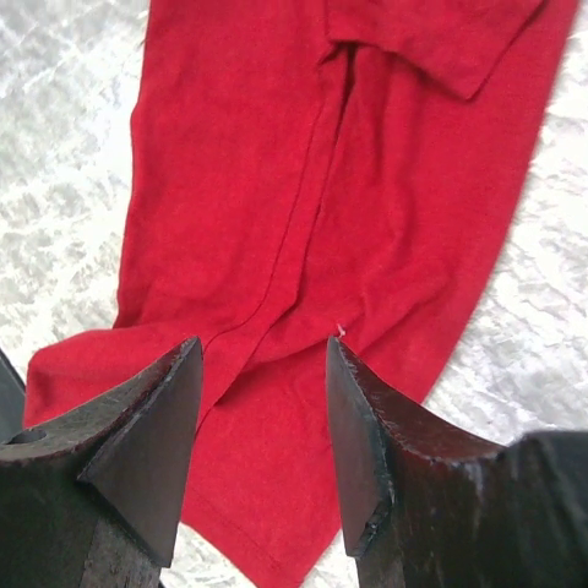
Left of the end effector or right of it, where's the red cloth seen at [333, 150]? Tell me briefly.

Right!

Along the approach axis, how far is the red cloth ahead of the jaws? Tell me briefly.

Around 15.6 cm to go.

